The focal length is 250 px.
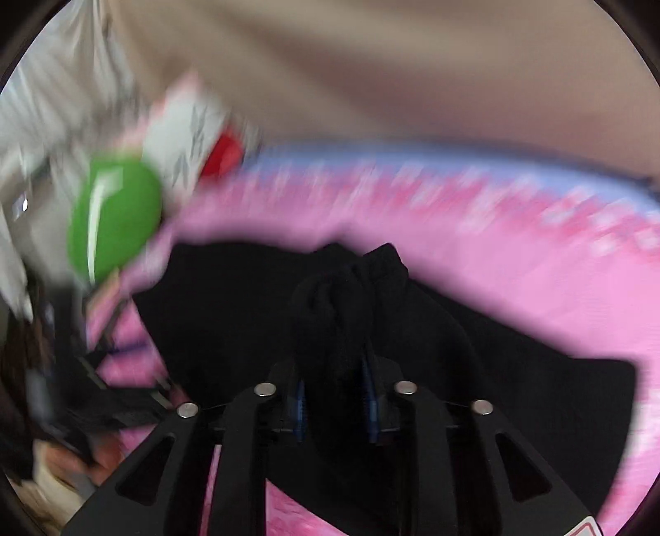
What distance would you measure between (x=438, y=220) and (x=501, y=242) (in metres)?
0.084

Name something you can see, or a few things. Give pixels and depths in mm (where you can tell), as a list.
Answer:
- pants (351, 297)
- garment (516, 392): 125 mm

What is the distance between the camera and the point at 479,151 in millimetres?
348

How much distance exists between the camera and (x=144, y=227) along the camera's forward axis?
49.9 cm

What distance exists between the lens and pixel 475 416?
0.195 feet

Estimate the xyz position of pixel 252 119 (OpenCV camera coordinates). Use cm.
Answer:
(-20.0, -39.5, 52.9)

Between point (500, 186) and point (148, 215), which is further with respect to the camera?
point (148, 215)

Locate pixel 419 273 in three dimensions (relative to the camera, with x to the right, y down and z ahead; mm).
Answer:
(87, -3, 244)

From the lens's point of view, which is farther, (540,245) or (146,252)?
(146,252)

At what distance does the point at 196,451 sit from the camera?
52 mm

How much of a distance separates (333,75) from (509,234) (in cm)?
35.4

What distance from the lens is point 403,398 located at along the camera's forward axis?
7.1 centimetres

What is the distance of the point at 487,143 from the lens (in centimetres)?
31.7

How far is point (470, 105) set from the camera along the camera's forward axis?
0.257 m

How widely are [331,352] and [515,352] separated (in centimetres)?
14.2

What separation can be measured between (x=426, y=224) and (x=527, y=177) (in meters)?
0.209

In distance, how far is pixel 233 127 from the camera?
22.58 inches

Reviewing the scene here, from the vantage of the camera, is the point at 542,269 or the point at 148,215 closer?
the point at 542,269
